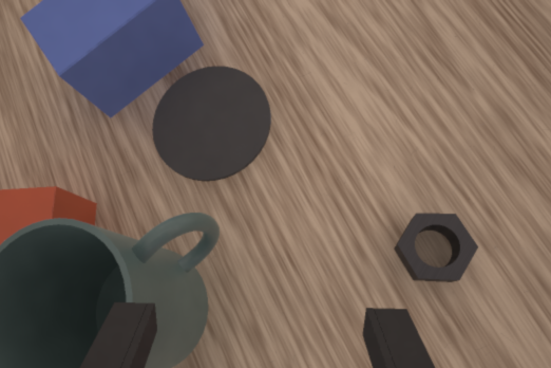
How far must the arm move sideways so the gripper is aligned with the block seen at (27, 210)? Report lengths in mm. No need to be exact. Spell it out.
One hundred fifty millimetres to the left.

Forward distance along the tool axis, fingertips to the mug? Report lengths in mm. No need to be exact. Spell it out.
One hundred twenty-one millimetres.

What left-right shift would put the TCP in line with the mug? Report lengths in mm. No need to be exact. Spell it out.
One hundred nineteen millimetres to the left.

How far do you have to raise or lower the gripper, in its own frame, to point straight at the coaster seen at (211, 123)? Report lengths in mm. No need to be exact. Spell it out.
Ten millimetres up.

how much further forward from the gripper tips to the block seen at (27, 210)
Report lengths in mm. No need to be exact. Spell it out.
One hundred forty-three millimetres.

